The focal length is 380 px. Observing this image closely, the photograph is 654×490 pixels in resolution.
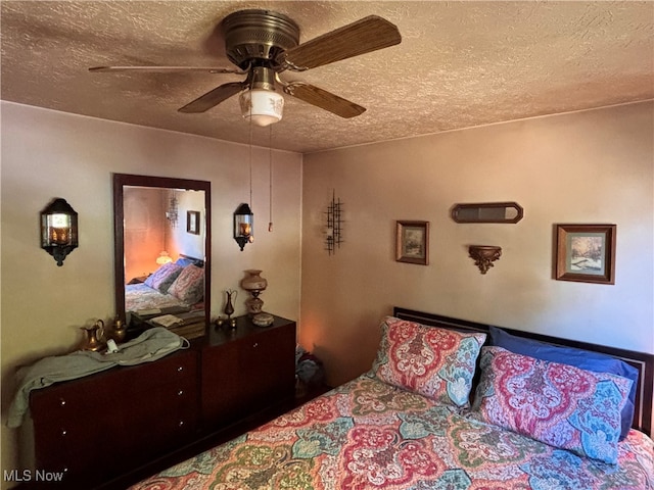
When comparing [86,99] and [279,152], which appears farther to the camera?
[279,152]

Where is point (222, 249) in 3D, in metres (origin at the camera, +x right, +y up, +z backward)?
(-0.89, -0.04, -3.27)

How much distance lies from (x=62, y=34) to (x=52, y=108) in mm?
1227

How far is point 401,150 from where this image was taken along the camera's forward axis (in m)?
3.04

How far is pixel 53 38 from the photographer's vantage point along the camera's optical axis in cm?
136

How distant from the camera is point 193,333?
9.69ft

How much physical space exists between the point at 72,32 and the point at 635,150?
8.74 ft

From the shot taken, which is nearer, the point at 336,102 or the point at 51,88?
the point at 336,102

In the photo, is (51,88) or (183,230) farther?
(183,230)

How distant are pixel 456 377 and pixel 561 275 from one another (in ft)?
2.92

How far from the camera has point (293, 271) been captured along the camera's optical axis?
3854mm

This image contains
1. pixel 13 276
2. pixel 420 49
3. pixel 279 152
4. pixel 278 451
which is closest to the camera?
pixel 420 49

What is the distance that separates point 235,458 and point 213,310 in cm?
164

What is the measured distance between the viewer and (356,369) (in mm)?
3477

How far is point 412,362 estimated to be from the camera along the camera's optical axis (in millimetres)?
2436

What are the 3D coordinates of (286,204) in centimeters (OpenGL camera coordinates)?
(-39, 39, -374)

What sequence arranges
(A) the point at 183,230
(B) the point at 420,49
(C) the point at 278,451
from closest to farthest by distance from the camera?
(B) the point at 420,49, (C) the point at 278,451, (A) the point at 183,230

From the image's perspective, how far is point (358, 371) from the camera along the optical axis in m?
3.46

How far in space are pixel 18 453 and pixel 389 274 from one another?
2.72 metres

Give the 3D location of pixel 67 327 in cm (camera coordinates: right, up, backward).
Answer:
(-167, -53, -248)

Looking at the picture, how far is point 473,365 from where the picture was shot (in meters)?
2.32

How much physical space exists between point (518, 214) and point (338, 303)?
174 centimetres

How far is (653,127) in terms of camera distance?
2033 mm
